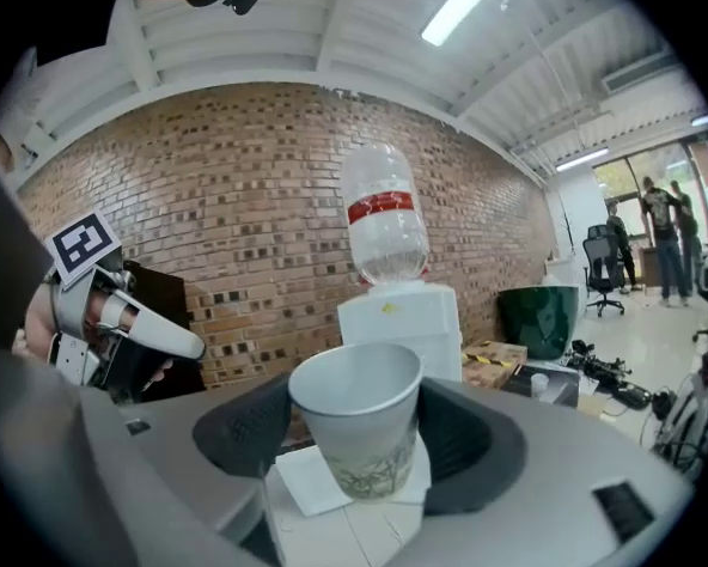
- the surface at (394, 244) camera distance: 47 centimeters
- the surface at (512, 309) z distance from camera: 123 centimeters
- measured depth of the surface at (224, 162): 72 centimeters
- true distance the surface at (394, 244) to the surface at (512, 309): 148 centimeters
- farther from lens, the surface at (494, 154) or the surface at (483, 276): the surface at (494, 154)
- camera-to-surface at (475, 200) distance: 141 centimeters
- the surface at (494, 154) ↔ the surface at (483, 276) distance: 193 centimeters
